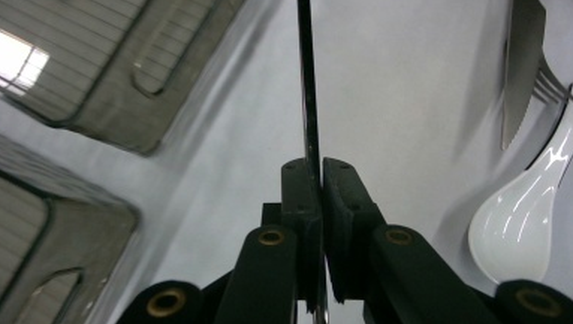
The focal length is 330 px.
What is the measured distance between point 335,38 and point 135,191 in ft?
0.55

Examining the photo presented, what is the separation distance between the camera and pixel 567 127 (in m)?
0.19

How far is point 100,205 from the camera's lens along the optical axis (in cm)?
17.1

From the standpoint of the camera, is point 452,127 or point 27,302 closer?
point 27,302

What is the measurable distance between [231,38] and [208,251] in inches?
5.62

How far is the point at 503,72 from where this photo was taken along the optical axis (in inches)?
7.94

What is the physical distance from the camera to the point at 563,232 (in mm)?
182

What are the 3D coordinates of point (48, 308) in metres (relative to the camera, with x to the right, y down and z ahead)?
(-0.115, 0.071, 0.156)

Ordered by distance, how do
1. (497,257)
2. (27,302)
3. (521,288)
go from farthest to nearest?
(497,257)
(27,302)
(521,288)

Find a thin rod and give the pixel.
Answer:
(305, 73)

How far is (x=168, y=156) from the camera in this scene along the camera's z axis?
8.37 inches

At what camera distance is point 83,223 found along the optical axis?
0.15 meters

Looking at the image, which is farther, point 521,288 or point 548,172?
point 548,172

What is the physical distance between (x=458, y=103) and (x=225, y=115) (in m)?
0.15

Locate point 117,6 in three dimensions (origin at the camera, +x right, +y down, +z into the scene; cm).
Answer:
(-12.2, -11.3, 23.5)

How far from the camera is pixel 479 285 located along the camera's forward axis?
0.594ft

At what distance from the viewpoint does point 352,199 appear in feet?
0.26
